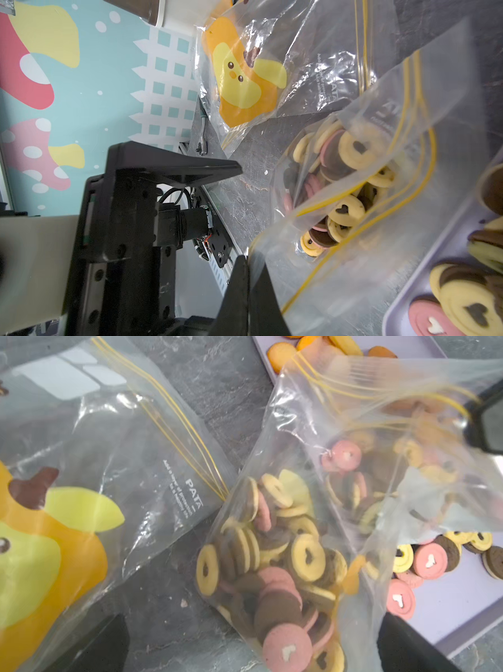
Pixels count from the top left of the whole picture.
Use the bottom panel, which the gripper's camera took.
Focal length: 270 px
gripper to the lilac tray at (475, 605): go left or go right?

I'd say right.

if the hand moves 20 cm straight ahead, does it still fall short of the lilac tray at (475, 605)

no

